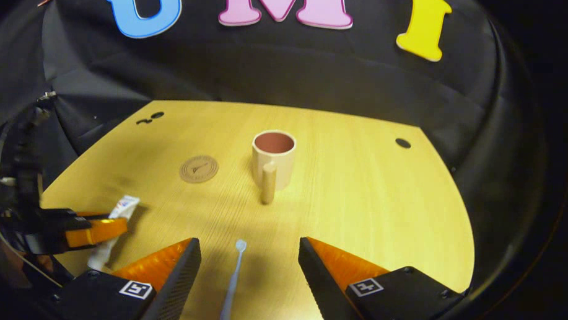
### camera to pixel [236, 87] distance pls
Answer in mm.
617 mm.

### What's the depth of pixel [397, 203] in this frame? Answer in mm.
356 mm.

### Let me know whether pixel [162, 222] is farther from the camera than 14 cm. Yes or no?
Yes.

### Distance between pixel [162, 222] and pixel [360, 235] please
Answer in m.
0.348 m.

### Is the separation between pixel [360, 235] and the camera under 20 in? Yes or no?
Yes.

